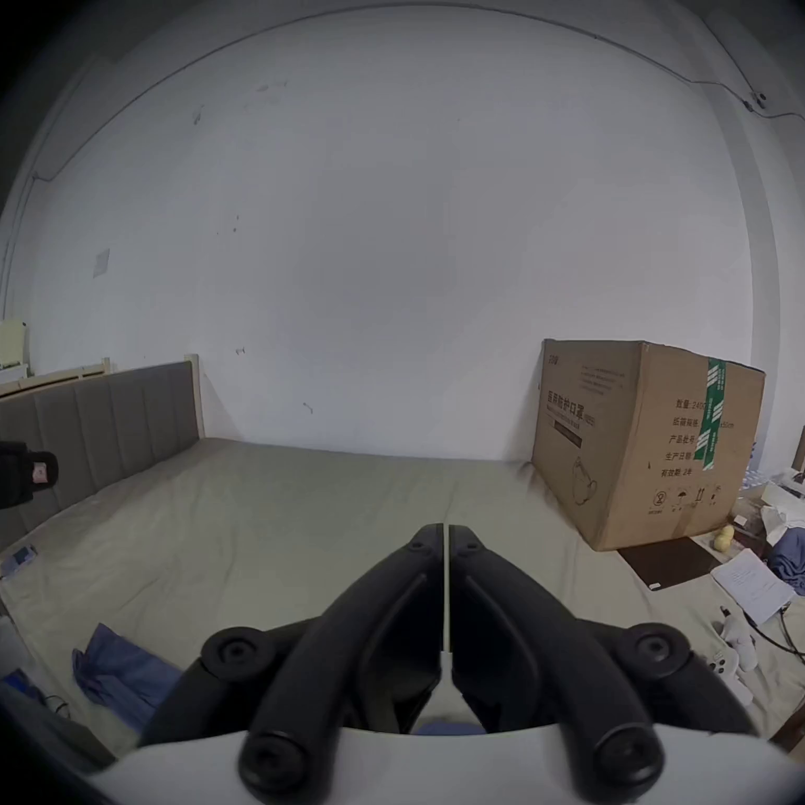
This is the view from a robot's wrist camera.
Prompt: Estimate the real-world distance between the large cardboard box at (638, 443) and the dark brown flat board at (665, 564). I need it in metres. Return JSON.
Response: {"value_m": 0.322}

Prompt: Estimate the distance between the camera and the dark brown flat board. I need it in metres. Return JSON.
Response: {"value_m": 0.511}

